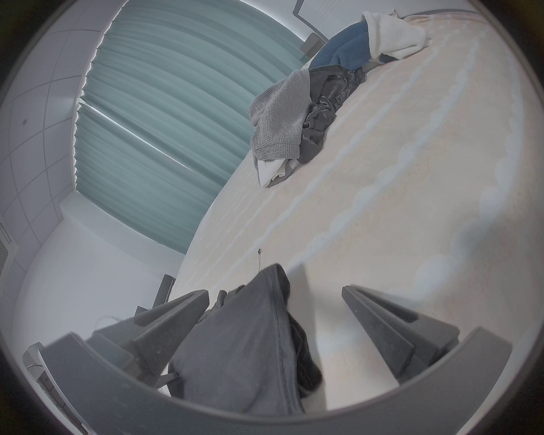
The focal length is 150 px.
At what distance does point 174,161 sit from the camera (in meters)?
1.402

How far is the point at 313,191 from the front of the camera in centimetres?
17.4

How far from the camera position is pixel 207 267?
402 millimetres

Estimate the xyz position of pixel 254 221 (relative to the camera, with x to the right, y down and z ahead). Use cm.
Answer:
(-3.1, 0.7, 27.6)

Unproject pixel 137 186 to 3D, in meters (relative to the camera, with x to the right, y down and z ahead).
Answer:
(-1.793, -0.420, 1.517)

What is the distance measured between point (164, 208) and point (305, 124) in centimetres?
220.7

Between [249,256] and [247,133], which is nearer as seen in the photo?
[249,256]

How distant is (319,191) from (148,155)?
1975mm

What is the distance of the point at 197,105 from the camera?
107.5 cm

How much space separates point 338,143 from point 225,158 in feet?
4.873

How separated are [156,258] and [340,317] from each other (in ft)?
9.226

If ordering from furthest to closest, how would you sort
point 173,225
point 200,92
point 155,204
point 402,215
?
point 173,225
point 155,204
point 200,92
point 402,215

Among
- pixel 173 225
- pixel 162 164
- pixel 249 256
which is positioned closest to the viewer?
pixel 249 256

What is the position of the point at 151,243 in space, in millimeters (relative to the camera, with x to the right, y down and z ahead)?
(-2065, 443, 2068)

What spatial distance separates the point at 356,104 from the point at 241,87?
1.358 meters

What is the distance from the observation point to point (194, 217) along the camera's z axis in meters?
1.913

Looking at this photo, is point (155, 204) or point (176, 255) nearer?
point (155, 204)

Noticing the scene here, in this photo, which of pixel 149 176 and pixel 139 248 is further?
pixel 139 248

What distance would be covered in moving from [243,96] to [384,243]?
153.9 cm

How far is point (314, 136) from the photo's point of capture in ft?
0.678

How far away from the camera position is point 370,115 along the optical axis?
0.477 feet

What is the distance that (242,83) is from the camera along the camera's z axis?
3.307 feet

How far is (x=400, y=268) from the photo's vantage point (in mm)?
67
